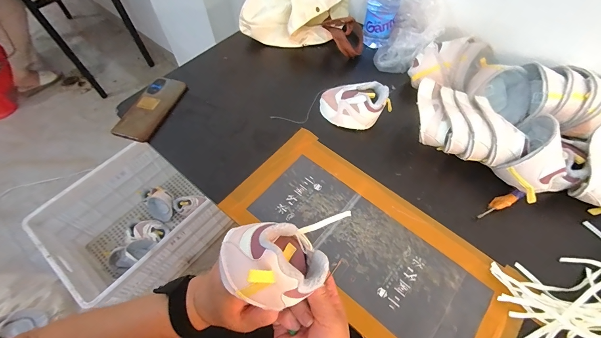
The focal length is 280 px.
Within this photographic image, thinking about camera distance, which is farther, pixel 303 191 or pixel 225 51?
pixel 225 51

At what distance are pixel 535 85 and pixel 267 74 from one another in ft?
1.785

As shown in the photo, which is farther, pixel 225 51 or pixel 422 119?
pixel 225 51

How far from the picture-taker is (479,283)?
392 mm

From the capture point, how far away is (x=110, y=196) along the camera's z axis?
1.115m

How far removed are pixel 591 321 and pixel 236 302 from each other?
433mm

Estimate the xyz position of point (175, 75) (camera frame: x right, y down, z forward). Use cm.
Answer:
(-28.1, -21.0, 62.8)

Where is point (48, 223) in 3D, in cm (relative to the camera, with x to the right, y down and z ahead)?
(-89.1, 19.3, 98.6)

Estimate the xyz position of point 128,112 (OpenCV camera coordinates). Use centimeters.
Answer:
(-34.9, -11.5, 56.6)

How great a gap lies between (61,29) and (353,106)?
2456 millimetres

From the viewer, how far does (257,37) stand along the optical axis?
0.667 metres

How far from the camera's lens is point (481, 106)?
18.14 inches

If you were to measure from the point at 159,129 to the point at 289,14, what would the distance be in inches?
15.30

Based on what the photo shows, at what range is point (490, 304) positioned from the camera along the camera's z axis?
1.240 feet

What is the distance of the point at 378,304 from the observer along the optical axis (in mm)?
382

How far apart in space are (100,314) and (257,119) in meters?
0.386

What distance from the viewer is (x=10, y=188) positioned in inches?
51.35

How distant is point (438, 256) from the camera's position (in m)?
0.412

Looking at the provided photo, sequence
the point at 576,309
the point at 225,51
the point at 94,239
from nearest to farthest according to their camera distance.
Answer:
the point at 576,309 → the point at 225,51 → the point at 94,239

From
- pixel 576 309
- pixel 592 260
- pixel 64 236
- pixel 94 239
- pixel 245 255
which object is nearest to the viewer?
pixel 245 255

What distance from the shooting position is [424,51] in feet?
1.926

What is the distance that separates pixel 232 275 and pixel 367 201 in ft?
0.919

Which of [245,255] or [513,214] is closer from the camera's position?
[245,255]
